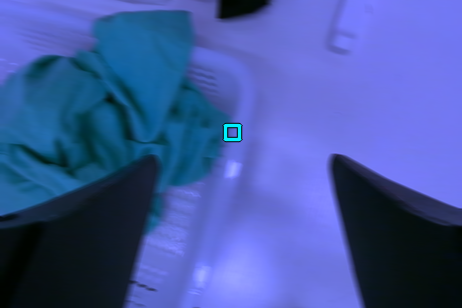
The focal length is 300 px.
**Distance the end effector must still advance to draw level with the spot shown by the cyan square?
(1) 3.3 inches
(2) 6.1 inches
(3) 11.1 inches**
1

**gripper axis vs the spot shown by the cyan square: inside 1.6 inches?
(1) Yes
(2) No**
2

